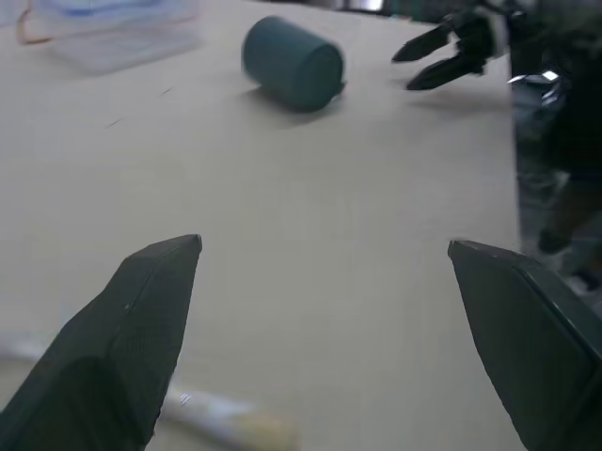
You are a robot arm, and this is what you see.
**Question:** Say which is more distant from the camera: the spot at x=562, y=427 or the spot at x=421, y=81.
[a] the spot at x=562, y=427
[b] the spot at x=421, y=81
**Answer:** [b] the spot at x=421, y=81

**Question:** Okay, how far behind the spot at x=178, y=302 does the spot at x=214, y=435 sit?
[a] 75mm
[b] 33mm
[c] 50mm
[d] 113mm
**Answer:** [a] 75mm

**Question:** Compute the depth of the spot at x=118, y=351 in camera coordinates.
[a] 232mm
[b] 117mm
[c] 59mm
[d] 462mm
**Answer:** [c] 59mm

